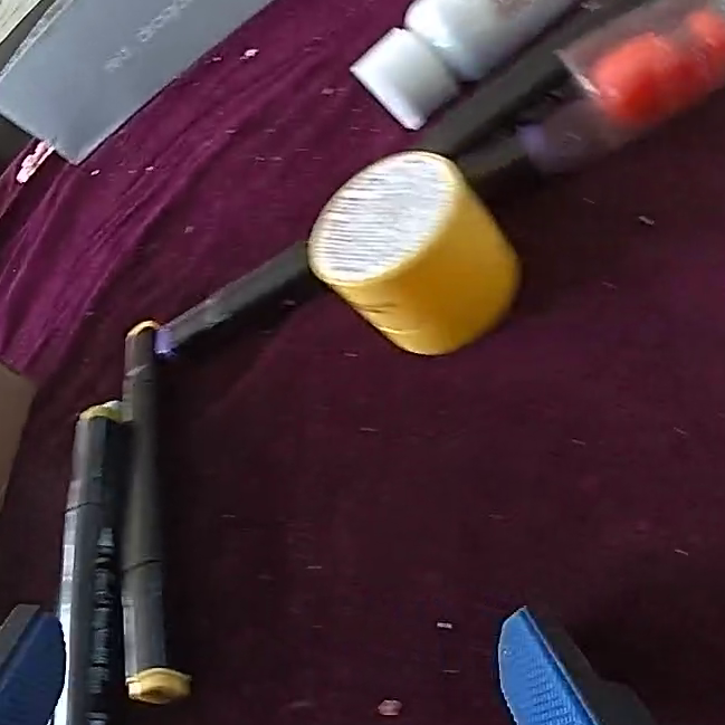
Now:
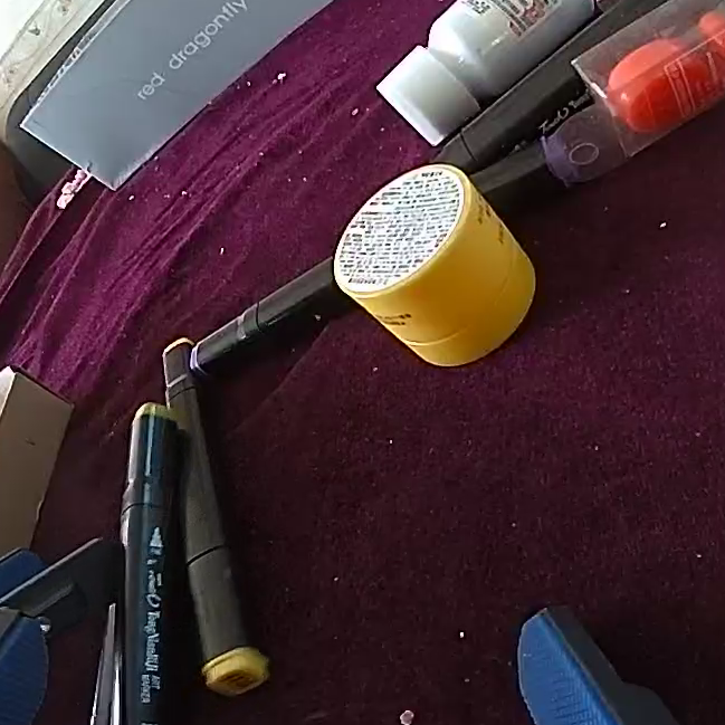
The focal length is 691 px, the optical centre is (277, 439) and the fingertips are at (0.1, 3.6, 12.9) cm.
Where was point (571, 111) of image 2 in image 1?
[555, 101]
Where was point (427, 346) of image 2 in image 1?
[406, 334]
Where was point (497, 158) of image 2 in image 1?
[478, 145]
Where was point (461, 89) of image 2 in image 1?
[444, 75]
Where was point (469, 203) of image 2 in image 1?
[455, 193]
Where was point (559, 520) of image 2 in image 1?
[541, 512]
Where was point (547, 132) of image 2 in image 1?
[530, 121]
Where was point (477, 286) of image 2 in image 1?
[461, 276]
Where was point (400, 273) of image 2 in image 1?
[382, 261]
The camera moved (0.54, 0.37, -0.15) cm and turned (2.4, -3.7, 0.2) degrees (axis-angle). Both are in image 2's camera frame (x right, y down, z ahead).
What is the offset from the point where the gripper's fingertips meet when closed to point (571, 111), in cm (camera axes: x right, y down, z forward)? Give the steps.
Match in image 1: (555, 101)
Lens distortion: too large to triangulate
Depth by eye ~ 15.0 cm
Right of the camera ~ 7.5 cm
Down from the camera ~ -8.4 cm
From the fingertips = (right, down, depth) - fingertips = (7.5, -8.4, 15.0) - (0.1, 3.6, 12.9) = (7.4, -12.0, 2.1) cm
Between the fingers? no
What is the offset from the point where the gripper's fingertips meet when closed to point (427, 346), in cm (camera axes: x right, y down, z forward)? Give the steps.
Match in image 1: (406, 334)
Lens distortion: small
Without the rotation = (406, 334) rotated by (-2.4, 3.7, -0.2) degrees = (452, 362)
Parallax in x = 452 - 427 = 25 px
Pixels from centre = 452 - 277 = 175 px
Depth = (focal length * move right - pixels from centre * move ahead) / parallax = (691 * 0.54 - 175 * (-0.15)) / 25 = (373.14 - (-26.25)) / 25 = 399.39 / 25 = 16.0 cm
Right of the camera = (x - centre x) * depth / focal length = (427 - 277) * 16.0 / 691 = 3.5 cm
Down from the camera = (y - centre y) * depth / focal length = (346 - 439) * 16.0 / 691 = -2.2 cm
From the fingertips = (right, down, depth) - fingertips = (3.5, -2.2, 16.0) - (0.1, 3.6, 12.9) = (3.4, -5.8, 3.1) cm
Between the fingers? no
